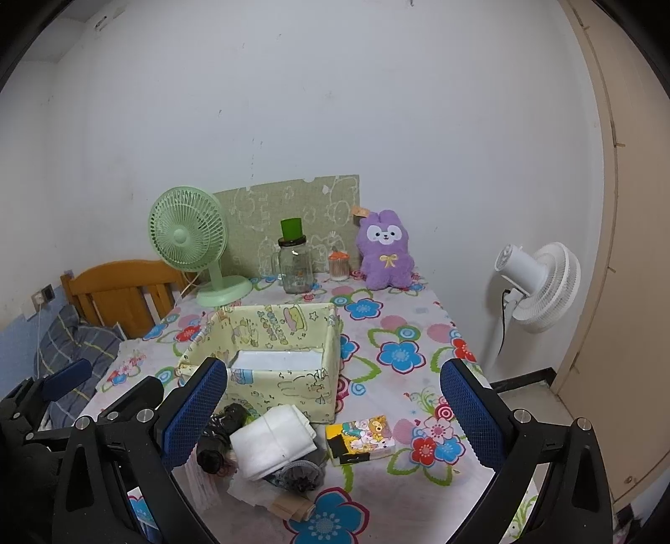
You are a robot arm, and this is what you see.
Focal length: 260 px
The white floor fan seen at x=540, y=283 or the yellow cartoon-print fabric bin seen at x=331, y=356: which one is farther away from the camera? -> the white floor fan
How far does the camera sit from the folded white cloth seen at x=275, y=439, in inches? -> roughly 8.9 inches
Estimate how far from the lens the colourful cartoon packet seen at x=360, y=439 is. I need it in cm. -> roughly 25.2 centimeters
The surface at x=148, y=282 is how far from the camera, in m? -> roughly 0.782 meters
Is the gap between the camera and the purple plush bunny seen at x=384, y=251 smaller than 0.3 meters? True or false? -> false
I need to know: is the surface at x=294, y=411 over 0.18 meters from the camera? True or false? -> true
